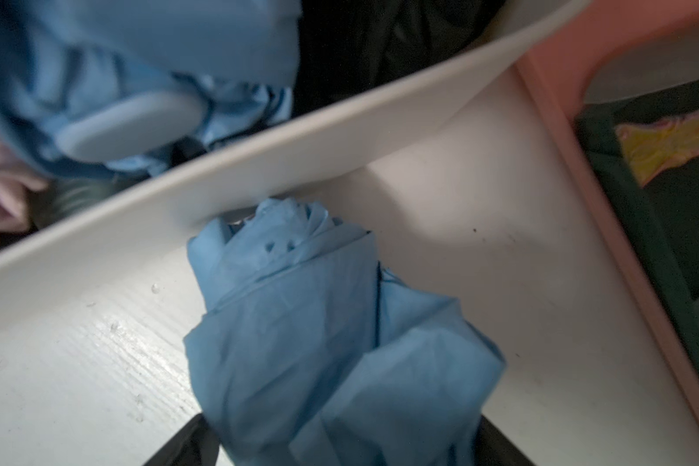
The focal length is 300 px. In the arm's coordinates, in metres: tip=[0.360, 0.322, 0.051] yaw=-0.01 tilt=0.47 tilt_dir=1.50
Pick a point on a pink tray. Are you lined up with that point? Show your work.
Pink tray: at (616, 24)
Where the gripper would land: (334, 379)
Gap right in the image ~ 0.123 m
Gap up in the image ~ 0.148 m
Image right, in the arm's axes = (cos(yaw), sin(yaw)) = (cos(-0.01), sin(-0.01)) = (1.000, -0.010)
Image up, in the arm's axes = (-sin(yaw), cos(yaw)) = (0.010, 1.000)
Move = gap right * image right + gap up * image up = 0.123 * (1.000, -0.010) + 0.148 * (0.010, 1.000) = (0.124, 0.147) m
New position = tip + move = (0.360, 0.322) + (0.124, 0.147) = (0.484, 0.469) m
Distance to move = sqrt(0.124**2 + 0.147**2) = 0.192 m
Lined up (within 0.02 m)? 0.192 >= 0.02, so no
